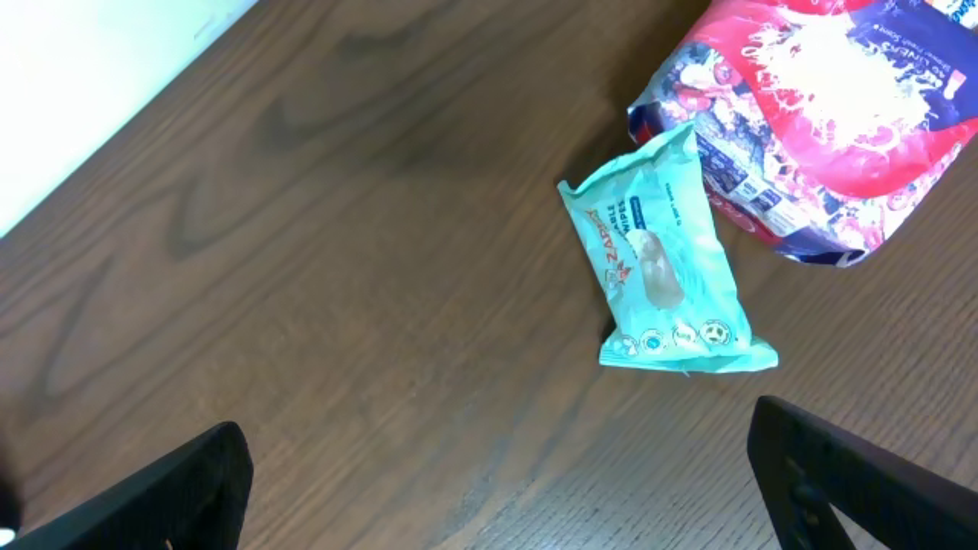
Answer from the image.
Q1. Compared with the jaws, is the teal packet @ <663, 262> on the left or the right?
A1. Right.

Q2. What is the depth gap between the gripper fingertips and the teal packet @ <663, 262>, along the approach direction only?
A2. About 15.3 centimetres.

